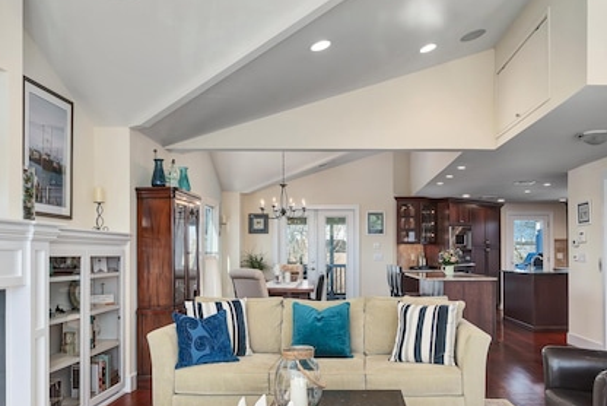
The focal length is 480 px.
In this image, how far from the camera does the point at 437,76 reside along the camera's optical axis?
5.27 m

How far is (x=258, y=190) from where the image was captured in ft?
32.2

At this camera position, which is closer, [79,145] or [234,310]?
[234,310]

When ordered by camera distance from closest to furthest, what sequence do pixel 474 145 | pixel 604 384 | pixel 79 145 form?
pixel 604 384, pixel 79 145, pixel 474 145

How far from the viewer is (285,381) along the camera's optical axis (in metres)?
1.98

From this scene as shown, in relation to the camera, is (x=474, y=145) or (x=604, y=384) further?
(x=474, y=145)

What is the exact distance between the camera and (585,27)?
3.02m

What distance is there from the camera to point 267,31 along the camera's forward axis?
3513mm

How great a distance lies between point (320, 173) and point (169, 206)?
210 inches

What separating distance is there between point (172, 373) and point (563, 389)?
8.00 feet

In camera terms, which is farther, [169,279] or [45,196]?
[169,279]

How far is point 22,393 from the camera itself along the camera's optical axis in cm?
278

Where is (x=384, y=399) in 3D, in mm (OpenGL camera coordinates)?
(424, -1025, -2421)

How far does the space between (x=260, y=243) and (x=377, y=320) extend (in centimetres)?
622

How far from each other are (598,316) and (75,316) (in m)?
5.23

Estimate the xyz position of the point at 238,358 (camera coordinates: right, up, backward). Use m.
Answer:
(-0.46, -1.11, -3.43)

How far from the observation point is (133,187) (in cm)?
463

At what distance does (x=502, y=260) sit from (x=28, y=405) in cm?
917

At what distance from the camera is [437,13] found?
3871 mm

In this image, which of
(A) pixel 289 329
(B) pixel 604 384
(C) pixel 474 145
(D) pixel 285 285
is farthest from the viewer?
(D) pixel 285 285

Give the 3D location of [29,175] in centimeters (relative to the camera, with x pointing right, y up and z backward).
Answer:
(-162, 15, -309)

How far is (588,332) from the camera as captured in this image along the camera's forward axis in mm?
5310

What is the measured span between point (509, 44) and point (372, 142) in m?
1.64
